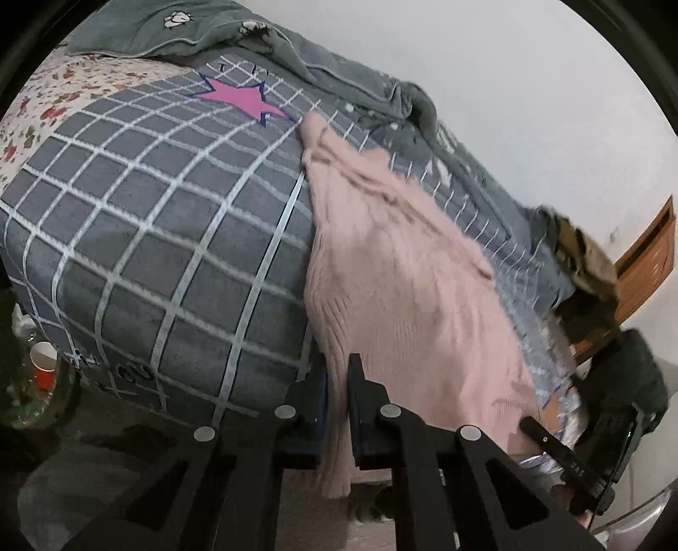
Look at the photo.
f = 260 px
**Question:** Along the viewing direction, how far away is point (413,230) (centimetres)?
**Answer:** about 29.5 cm

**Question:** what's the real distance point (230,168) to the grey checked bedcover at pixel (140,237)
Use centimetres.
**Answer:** about 9.1 cm

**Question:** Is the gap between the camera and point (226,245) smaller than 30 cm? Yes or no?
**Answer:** yes

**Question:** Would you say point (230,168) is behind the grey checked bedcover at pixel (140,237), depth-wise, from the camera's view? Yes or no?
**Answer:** yes

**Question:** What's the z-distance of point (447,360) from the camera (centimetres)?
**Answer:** about 20.0 cm

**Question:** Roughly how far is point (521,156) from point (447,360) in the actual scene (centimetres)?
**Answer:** about 111.5 cm

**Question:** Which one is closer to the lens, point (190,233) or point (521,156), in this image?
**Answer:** point (190,233)

